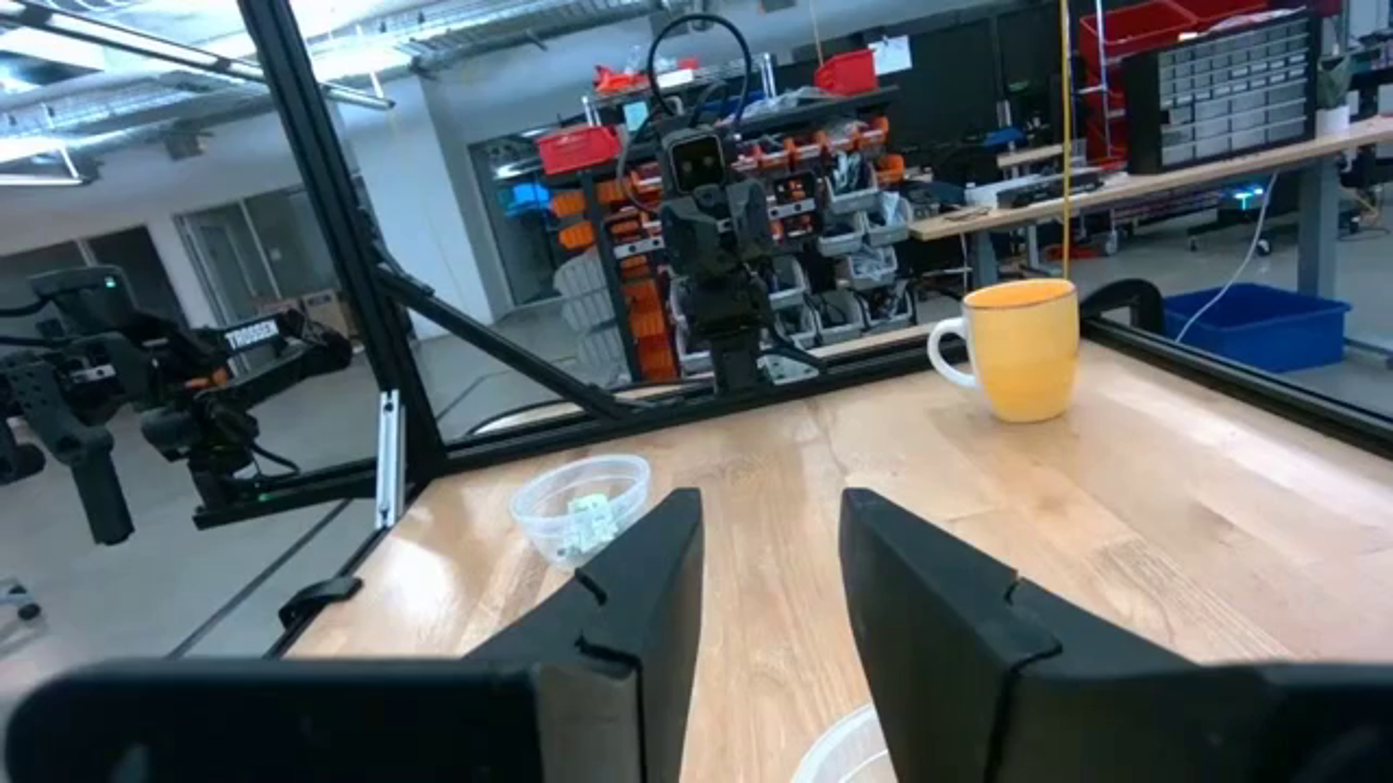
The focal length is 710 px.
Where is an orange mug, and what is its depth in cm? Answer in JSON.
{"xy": [1017, 325], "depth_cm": 52.9}
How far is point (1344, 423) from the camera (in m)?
0.44
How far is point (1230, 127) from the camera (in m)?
2.12
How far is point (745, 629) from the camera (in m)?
0.40
